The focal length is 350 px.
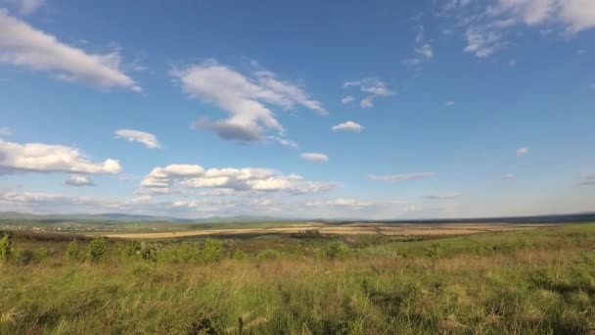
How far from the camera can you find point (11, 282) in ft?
21.7

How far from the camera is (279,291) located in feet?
23.0

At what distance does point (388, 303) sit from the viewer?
18.9 ft

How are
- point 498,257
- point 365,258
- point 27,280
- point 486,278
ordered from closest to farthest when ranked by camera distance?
point 27,280 < point 486,278 < point 498,257 < point 365,258

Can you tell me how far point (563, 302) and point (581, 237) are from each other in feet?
163

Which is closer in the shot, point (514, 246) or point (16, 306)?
point (16, 306)

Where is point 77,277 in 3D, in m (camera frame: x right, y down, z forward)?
(-4.98, 2.49, 7.97)

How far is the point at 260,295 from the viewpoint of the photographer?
257 inches

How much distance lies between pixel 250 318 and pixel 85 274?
19.9 feet

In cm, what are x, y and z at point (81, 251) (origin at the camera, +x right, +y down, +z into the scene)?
(-1804, 700, 2942)

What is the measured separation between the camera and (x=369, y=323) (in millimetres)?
4340

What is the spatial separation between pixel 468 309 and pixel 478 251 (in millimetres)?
26653

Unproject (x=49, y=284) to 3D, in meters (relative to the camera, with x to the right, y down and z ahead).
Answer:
(-4.76, 2.24, 6.75)

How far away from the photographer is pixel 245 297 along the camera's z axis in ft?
20.1

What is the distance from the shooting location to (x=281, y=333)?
4082mm

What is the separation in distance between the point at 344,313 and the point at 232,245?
73.4 meters

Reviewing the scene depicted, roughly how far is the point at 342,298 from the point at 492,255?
1792cm

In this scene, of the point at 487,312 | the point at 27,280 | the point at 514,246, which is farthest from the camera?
the point at 514,246

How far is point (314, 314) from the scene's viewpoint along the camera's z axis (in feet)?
15.5

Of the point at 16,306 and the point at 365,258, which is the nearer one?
the point at 16,306

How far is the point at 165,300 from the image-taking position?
5695mm

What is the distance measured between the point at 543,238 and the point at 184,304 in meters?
53.8

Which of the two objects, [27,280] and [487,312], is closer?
[487,312]
